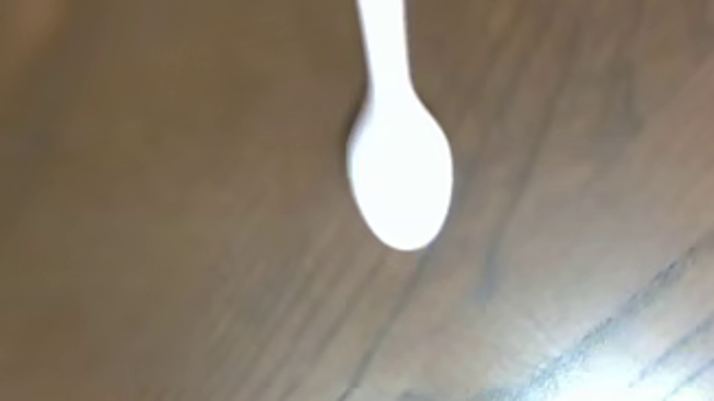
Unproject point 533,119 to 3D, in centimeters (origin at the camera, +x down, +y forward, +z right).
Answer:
(-2.7, 23.6, 5.8)

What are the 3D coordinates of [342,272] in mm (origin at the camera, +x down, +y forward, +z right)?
(25, 249, -5)

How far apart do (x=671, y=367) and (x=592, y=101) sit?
0.098 m

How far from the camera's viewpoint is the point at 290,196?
245 mm

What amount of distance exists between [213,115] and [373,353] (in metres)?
0.101

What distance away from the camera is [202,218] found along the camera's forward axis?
24.7cm

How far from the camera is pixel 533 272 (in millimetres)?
246

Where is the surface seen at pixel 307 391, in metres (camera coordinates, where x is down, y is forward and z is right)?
(0.070, 0.258, -0.018)

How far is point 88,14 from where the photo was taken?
0.772ft

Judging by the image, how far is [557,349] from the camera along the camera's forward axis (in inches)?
9.87

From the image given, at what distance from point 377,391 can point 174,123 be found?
0.119 metres

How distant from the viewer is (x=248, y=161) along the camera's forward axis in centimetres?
24.3

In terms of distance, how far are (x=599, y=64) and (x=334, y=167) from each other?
0.303ft

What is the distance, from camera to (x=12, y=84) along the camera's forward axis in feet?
0.791

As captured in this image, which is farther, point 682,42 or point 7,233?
point 7,233

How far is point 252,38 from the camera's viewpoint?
0.235 meters

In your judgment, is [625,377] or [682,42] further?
[625,377]

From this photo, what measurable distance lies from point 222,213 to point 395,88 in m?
0.073

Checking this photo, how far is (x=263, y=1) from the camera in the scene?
0.762 ft

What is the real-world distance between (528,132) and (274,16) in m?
0.092
